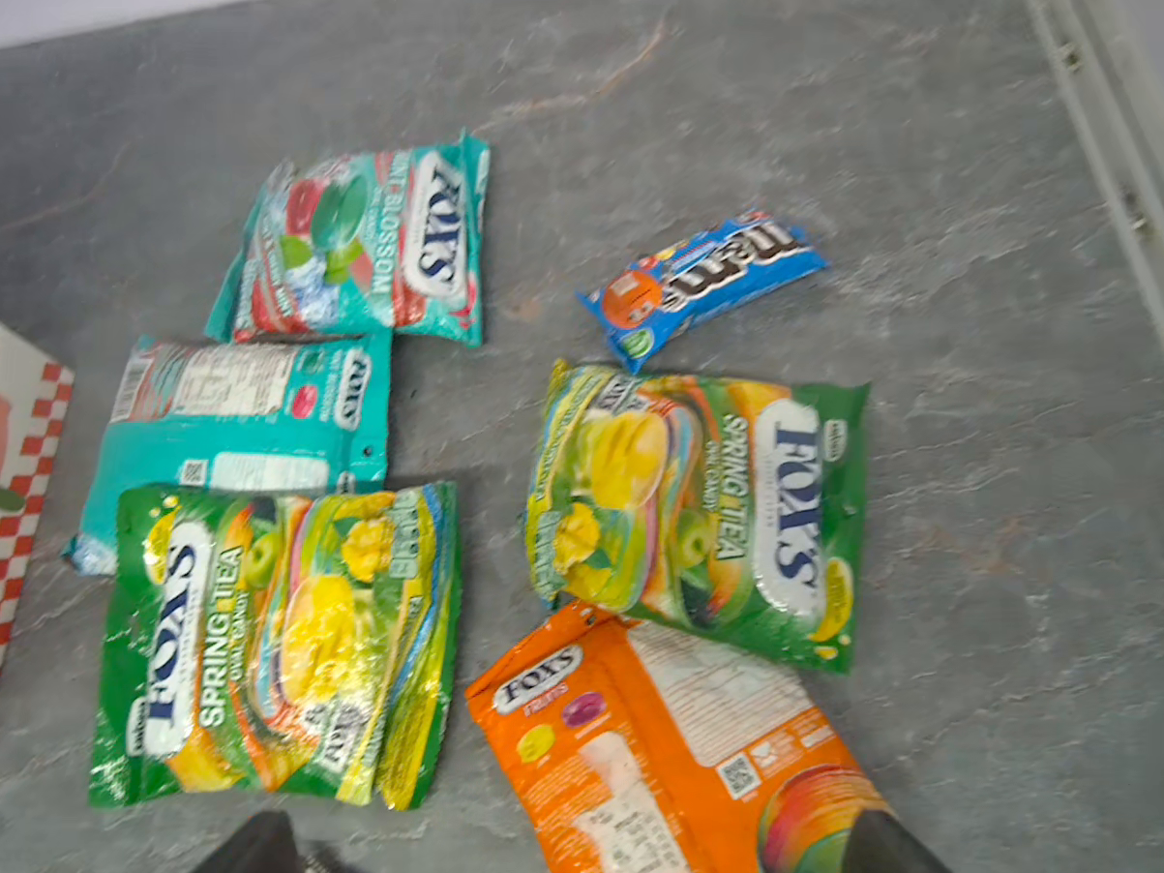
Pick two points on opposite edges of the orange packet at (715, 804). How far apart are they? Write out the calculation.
Real size ≈ 11.7 cm
Opposite edges: (553, 872), (846, 750)
Size in pixels = √((846 - 553)² + (872 - 750)²) = 317 px
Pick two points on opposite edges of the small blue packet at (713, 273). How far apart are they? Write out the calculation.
Real size ≈ 10.7 cm
Opposite edges: (607, 332), (795, 228)
Size in pixels = √((795 - 607)² + (332 - 228)²) = 215 px
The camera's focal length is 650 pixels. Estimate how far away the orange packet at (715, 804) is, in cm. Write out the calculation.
Depth = focal length · real size / size in pixels = 650 · 11.7 / 317 = 24.0 cm
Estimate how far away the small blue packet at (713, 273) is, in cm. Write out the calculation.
Depth = focal length · real size / size in pixels = 650 · 10.7 / 215 = 32.3 cm
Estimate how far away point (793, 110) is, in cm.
39.0
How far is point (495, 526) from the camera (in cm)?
32.6
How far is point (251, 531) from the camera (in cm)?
29.8
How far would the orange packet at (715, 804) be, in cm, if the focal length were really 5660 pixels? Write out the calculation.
Depth = focal length · real size / size in pixels = 5660 · 11.7 / 317 = 208.9 cm
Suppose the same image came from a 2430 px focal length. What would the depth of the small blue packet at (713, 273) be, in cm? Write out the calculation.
Depth = focal length · real size / size in pixels = 2430 · 10.7 / 215 = 120.9 cm
